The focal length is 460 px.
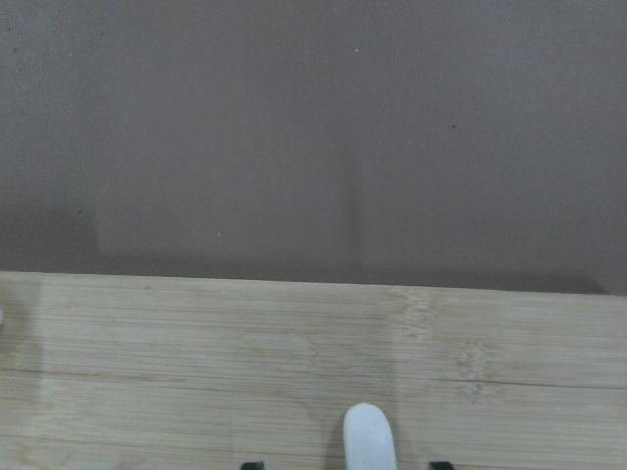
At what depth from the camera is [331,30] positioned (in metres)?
0.20

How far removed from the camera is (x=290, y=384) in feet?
0.57

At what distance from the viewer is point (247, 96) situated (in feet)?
0.66

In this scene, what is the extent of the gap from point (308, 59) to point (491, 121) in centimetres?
8.4

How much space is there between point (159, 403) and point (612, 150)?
0.21m

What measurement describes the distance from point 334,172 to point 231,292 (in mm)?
67

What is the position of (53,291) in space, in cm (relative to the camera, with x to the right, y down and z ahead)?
(-10.4, 2.1, 18.2)

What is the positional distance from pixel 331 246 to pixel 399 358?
0.05 meters

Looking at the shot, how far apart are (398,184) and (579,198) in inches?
2.98

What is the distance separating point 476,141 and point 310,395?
0.12m

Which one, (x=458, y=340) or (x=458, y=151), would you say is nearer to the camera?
(x=458, y=340)

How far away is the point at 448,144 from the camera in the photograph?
0.641 ft

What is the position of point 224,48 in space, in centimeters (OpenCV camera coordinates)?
(-4.0, -8.5, 20.4)

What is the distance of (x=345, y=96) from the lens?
0.20 m

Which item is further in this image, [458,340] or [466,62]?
[466,62]

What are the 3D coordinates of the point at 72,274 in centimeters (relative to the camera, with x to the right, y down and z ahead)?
(-10.5, 1.6, 19.7)

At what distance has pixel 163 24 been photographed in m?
0.21

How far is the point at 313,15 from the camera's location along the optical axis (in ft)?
0.67

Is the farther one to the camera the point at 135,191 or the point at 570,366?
the point at 135,191

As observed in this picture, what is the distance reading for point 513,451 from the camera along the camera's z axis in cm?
16.8

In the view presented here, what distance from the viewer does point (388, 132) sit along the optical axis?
0.20 metres
